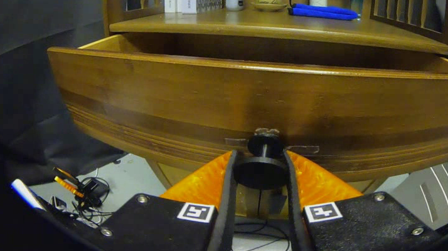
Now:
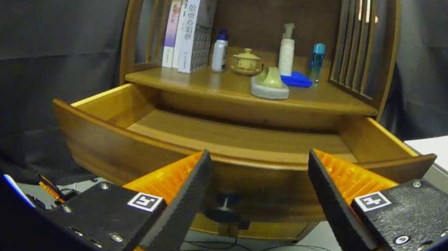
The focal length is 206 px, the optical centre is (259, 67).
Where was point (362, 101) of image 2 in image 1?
[426, 35]
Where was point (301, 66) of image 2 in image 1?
[337, 0]
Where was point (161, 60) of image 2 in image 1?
[162, 5]
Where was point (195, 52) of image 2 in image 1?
out of view
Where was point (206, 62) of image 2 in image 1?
[220, 2]
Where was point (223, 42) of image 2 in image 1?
out of view
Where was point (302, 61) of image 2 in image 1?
out of view
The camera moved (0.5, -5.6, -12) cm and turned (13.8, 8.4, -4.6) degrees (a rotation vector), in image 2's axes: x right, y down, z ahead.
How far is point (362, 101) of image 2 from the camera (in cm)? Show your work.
Same point in image 1: (426, 35)
Lens distortion: too large to triangulate
Depth ≈ 42.6 cm
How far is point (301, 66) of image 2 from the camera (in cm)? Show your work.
Same point in image 1: (337, 0)
Lens distortion: too large to triangulate
Depth ≈ 71.1 cm
